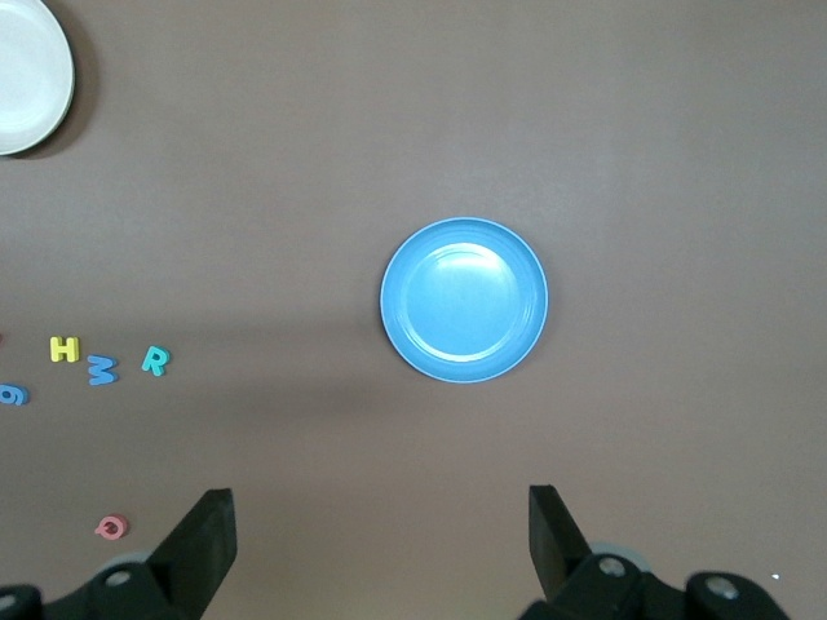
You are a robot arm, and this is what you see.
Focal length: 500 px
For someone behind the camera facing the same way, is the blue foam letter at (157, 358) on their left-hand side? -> Yes.
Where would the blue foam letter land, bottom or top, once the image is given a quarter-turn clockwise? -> Top.
